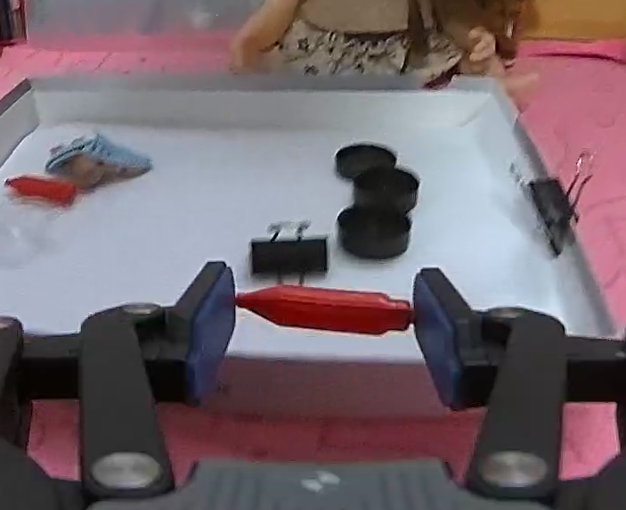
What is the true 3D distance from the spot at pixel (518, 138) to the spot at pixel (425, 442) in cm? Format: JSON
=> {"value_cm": 18.7}
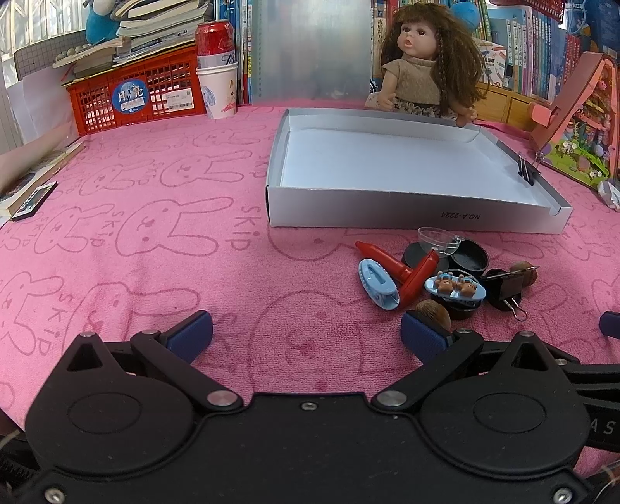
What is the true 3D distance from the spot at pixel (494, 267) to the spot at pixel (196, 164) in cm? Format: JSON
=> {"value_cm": 32.2}
